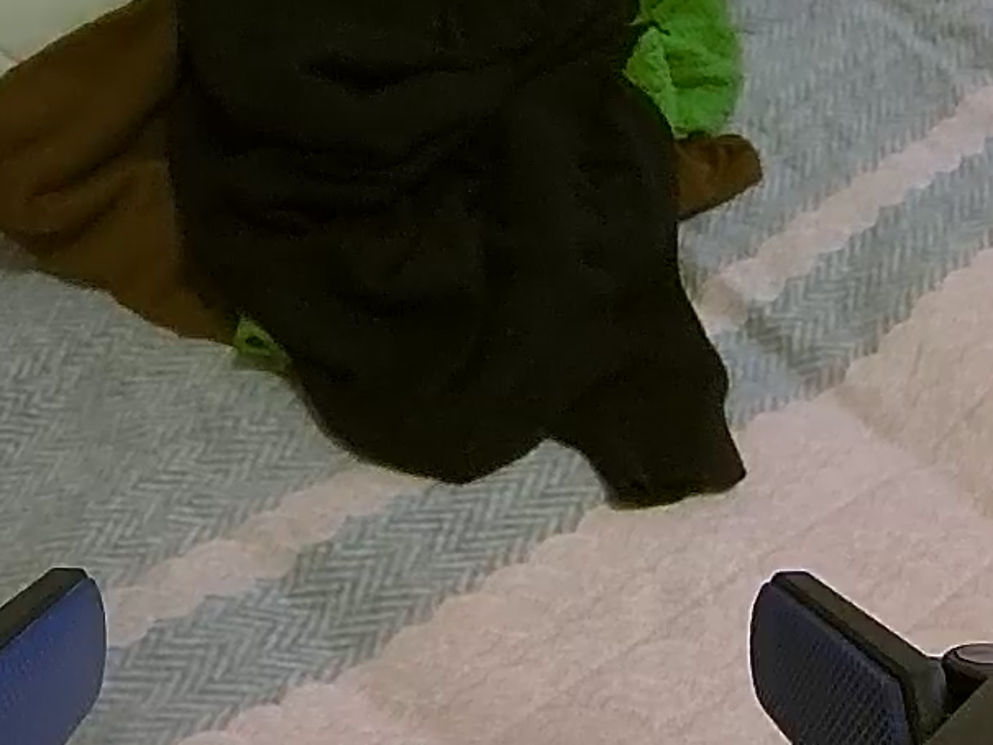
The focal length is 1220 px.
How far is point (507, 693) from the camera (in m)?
0.487
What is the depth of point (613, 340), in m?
0.585
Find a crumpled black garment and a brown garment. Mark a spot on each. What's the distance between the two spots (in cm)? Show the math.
Crumpled black garment: at (432, 179), depth ≈ 65.2 cm
Brown garment: at (73, 163), depth ≈ 69.4 cm
Gap in the image plane ≈ 20.9 cm
Depth gap = 69.4 − 65.2 = 4.2 cm
Distance = √(gap in the image plane² + depth gap²) = √(20.9² + 4.2²) = 21.3 cm
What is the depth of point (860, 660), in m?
0.093
